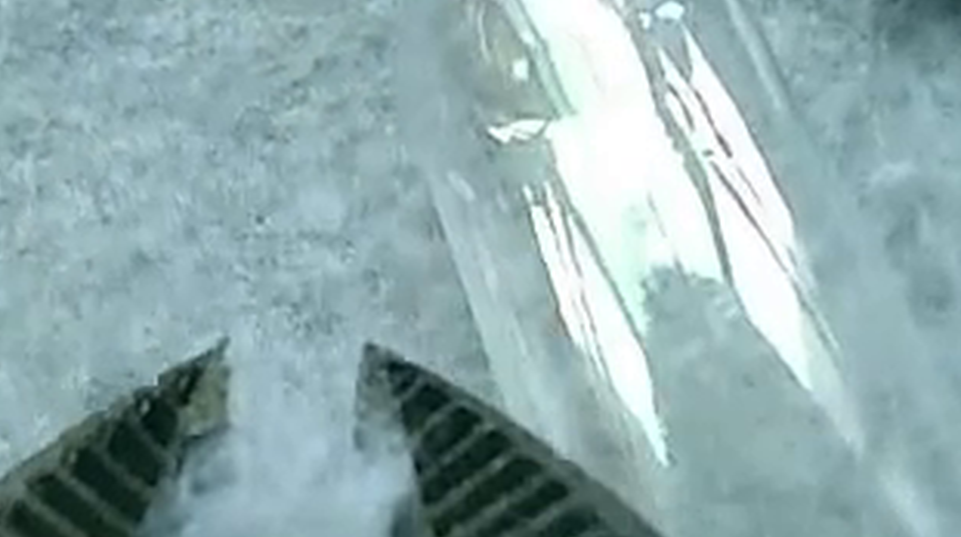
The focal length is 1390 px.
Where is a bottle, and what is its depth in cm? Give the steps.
Position in the image: (693, 325)
Opposite edges: (497, 391), (839, 199)
Size in pixels = sqrt((839 - 497)^2 + (391 - 199)^2) = 392 px
Physical size: about 4.9 cm
Depth = focal length * physical size / size in pixels = 1390 * 4.9 / 392 = 17.4 cm
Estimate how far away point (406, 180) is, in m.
0.188
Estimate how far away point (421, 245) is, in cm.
18.3
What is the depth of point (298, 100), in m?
0.197
